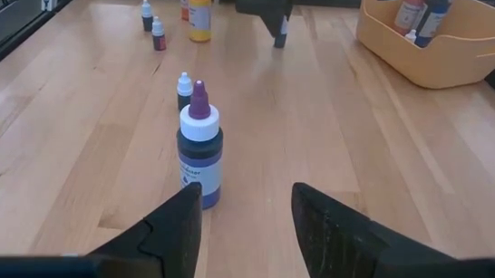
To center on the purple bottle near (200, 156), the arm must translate left.
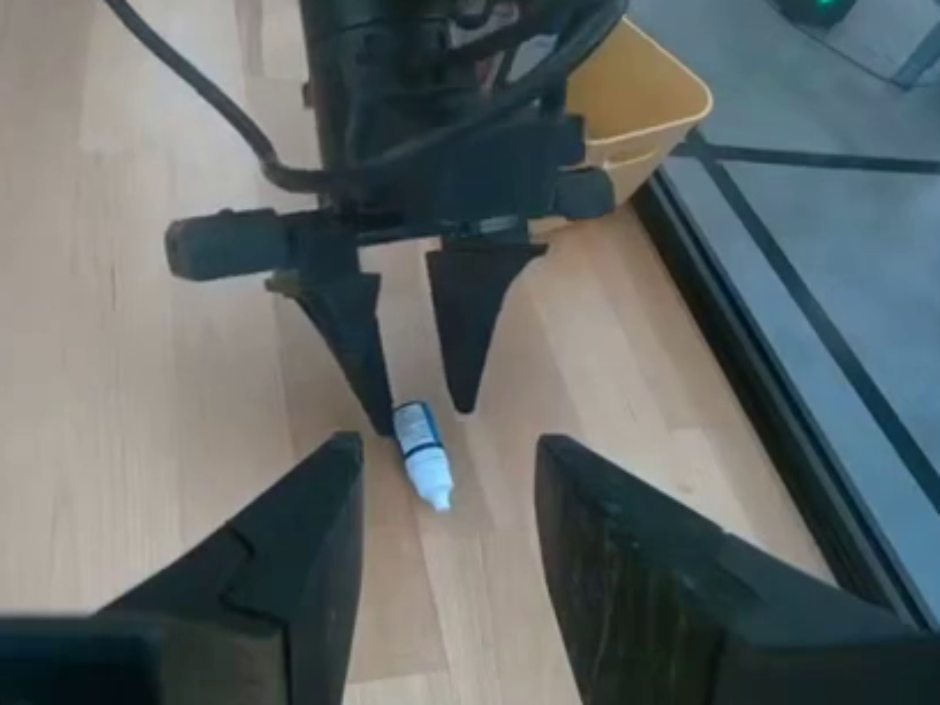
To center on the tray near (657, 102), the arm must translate right.
